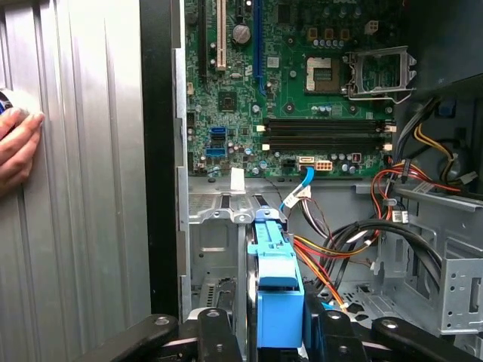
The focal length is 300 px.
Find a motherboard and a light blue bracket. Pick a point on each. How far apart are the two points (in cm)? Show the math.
Motherboard: at (296, 82), depth: about 35.0 cm
Light blue bracket: at (281, 286), depth: about 13.1 cm
Gap in the image plane: about 17.2 cm
Depth gap = 35.0 - 13.1 = 21.9 cm
Straight-line distance = sqrt(gap in the image plane^2 + depth gap^2) = sqrt(17.2^2 + 21.9^2) = 27.8 cm
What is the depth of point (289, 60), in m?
0.347
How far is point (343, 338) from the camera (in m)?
0.090
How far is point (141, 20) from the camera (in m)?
0.184
